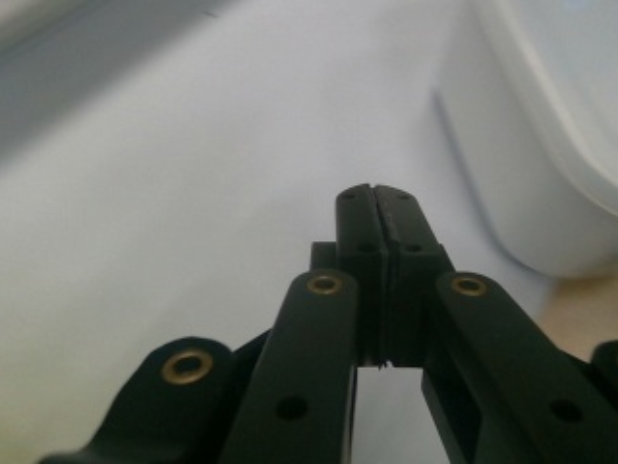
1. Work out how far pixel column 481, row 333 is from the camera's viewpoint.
6.4cm.
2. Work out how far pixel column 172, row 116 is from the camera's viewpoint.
18.1cm.
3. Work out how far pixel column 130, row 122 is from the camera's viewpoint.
17.9cm.
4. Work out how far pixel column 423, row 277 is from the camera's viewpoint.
8.4cm.
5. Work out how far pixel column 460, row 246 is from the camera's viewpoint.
15.9cm.
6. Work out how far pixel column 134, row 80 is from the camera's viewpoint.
19.0cm.
